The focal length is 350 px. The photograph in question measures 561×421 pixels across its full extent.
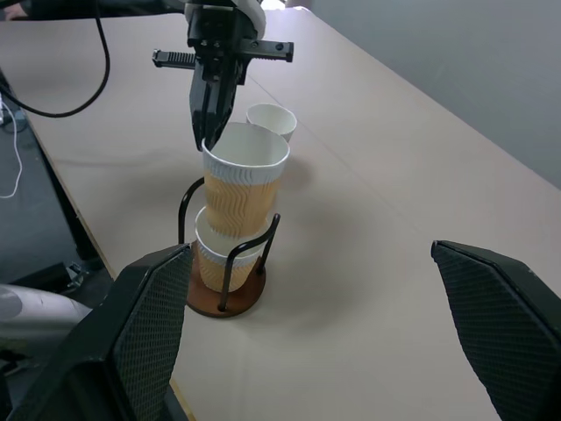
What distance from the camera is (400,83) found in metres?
0.86

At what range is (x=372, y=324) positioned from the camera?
40.8 cm

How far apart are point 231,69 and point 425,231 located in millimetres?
397

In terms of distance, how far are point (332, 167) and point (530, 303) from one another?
1.723ft

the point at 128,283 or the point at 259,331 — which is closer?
the point at 128,283

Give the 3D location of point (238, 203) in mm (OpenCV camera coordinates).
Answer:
(-30, -6, 280)

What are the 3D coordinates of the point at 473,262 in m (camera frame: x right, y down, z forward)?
(0.048, 0.013, 0.083)

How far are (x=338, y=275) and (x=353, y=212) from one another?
12.1 centimetres

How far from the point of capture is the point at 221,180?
26.6cm

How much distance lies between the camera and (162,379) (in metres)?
0.08

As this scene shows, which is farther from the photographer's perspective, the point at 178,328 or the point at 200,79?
the point at 200,79

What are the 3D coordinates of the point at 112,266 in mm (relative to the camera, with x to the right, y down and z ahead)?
(-184, 62, 386)

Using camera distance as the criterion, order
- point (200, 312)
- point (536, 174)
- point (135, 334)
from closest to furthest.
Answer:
point (135, 334) → point (200, 312) → point (536, 174)

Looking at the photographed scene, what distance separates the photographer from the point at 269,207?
0.995 feet

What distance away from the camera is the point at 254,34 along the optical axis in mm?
291

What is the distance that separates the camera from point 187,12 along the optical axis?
0.27m

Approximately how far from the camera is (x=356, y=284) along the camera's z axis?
43.9cm

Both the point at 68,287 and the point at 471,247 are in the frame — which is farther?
the point at 68,287

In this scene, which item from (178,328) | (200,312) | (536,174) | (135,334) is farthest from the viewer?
(536,174)

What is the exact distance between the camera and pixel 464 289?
3.47 inches

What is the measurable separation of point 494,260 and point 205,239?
26.5 cm

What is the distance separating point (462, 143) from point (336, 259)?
0.48 m

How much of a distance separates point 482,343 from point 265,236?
22.8cm
